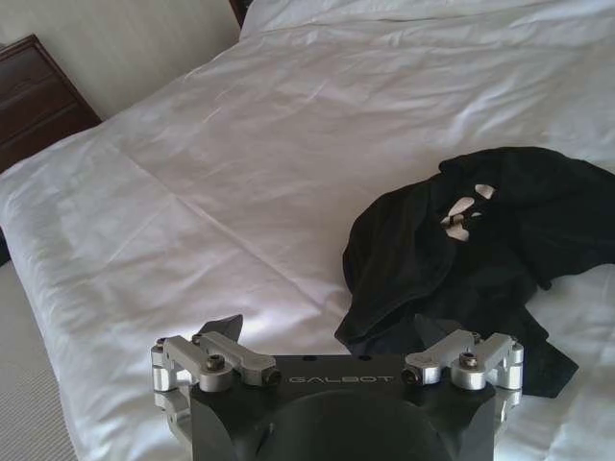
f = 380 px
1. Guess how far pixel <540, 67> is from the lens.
Around 652 mm
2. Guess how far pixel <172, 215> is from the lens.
Around 672 mm
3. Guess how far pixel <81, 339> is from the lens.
Around 531 mm
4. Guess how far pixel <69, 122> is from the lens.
Around 2437 mm
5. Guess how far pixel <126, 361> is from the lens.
Around 469 mm
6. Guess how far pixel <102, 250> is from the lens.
Around 693 mm
